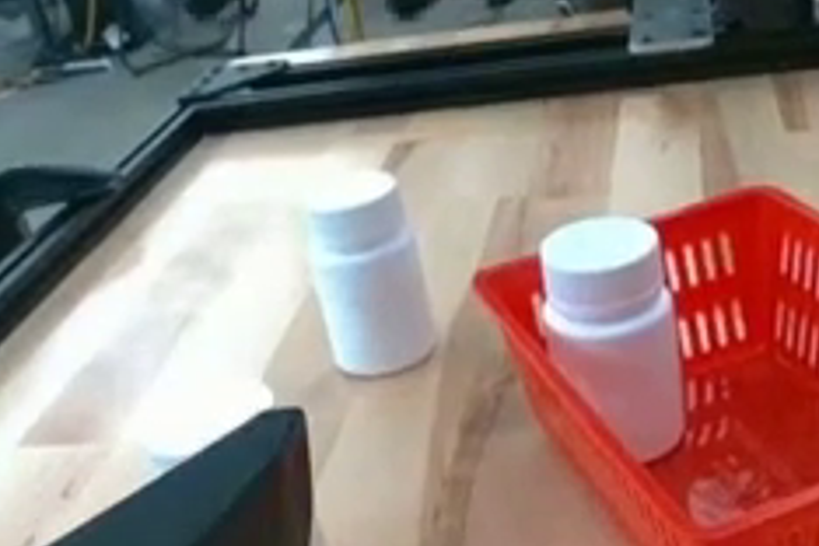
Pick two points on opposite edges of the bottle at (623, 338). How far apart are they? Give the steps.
Physical span ≈ 3.6 cm
Edge pixels: (553, 353), (673, 329)
Apparent span = sqrt((673 - 553)^2 + (353 - 329)^2) = 122 px
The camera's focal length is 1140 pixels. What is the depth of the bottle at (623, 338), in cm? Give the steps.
Depth = focal length * physical span / apparent span = 1140 * 3.6 / 122 = 33.6 cm
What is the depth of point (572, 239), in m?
0.345
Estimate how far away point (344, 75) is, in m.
0.759
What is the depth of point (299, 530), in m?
0.099
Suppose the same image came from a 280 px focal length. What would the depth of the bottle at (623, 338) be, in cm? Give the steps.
Depth = focal length * physical span / apparent span = 280 * 3.6 / 122 = 8.3 cm
